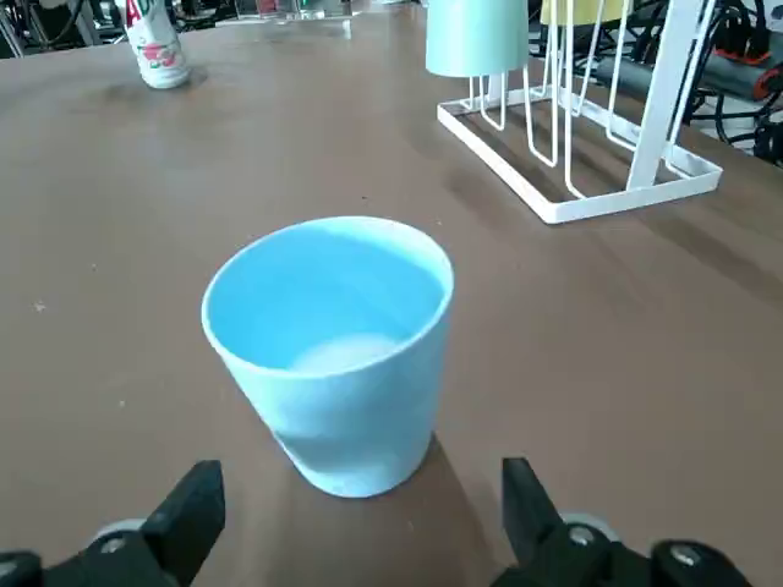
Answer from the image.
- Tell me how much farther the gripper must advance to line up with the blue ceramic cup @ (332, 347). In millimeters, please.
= 41
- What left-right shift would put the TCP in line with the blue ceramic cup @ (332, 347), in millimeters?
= left by 16
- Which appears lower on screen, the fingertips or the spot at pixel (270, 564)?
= the spot at pixel (270, 564)
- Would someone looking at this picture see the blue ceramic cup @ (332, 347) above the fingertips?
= yes
